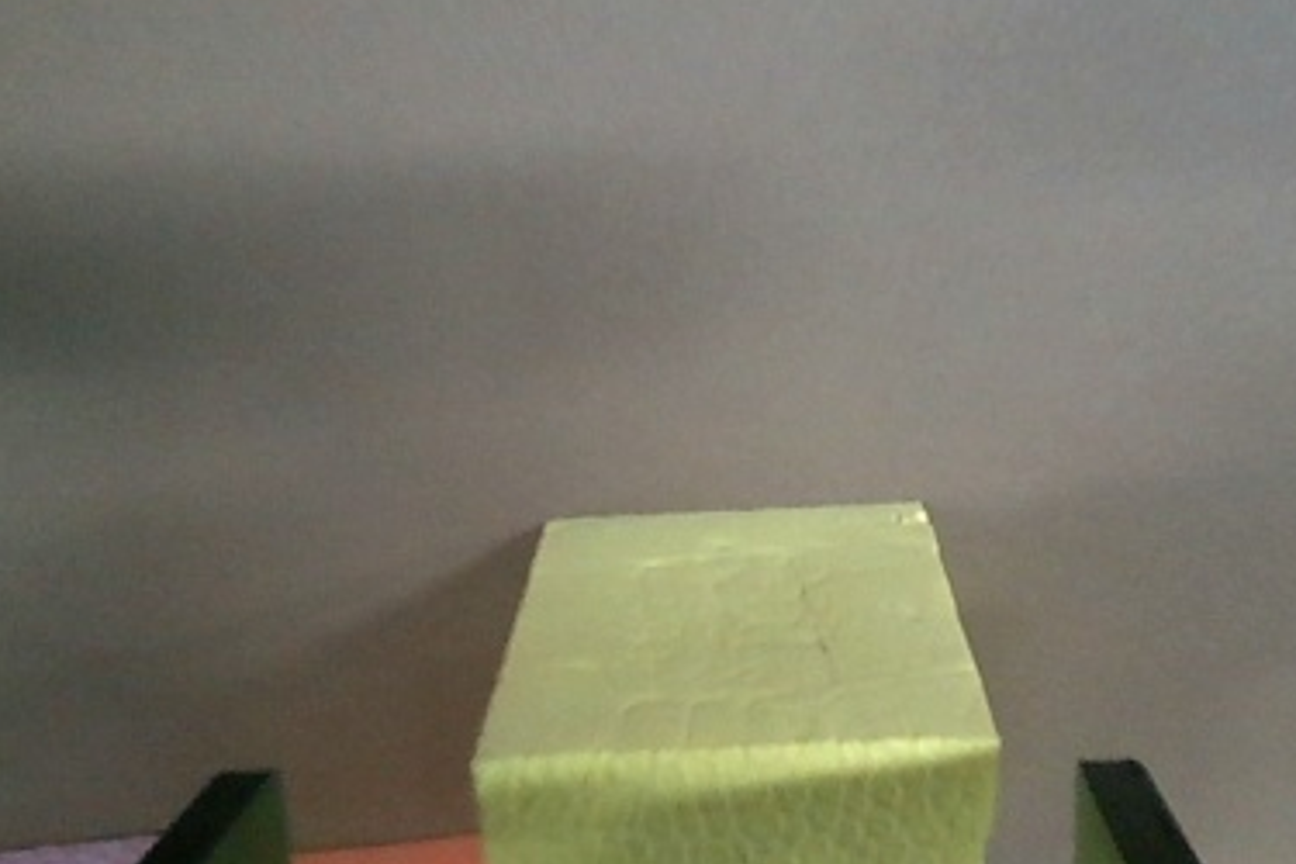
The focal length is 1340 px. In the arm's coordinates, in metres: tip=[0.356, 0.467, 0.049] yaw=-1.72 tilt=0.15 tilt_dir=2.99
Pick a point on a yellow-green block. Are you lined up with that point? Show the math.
Yellow-green block: pixel (737, 806)
Going straight down, the gripper lands at: (687, 782)
Gap right in the picture ≈ 0.006 m
Gap up in the picture ≈ 0.009 m
Picture right, in the arm's axes = (cos(yaw), sin(yaw)) = (cos(-1.72), sin(-1.72)) = (-0.149, -0.989)
Picture up, in the arm's axes = (-sin(yaw), cos(yaw)) = (0.989, -0.149)
Move = gap right × picture right + gap up × picture up = 0.006 × (-0.149, -0.989) + 0.009 × (0.989, -0.149) = (0.008, -0.007) m
Target = tip + move = (0.356, 0.467) + (0.008, -0.007) = (0.364, 0.460) m
Length of the move = √(0.008² + (-0.007)²) = 0.011 m
Lined up (within 0.02 m)? 0.011 < 0.02, so yes
